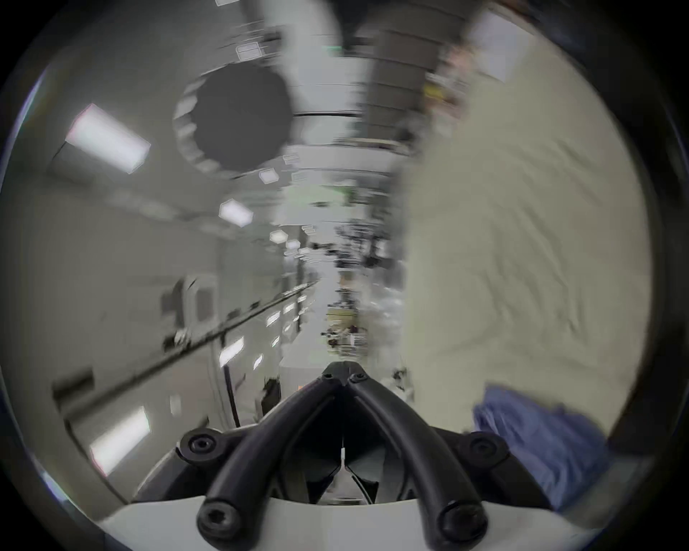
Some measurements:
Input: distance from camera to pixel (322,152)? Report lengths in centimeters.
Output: Estimated at 260.9 cm.
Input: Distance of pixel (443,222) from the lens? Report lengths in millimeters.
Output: I'd say 651 mm.
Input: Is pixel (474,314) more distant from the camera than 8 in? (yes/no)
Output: Yes.
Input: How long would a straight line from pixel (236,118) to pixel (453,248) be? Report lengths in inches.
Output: 56.2 in
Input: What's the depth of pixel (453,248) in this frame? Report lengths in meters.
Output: The depth is 0.589 m.
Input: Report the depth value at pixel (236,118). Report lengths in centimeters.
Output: It's 92.4 cm away.
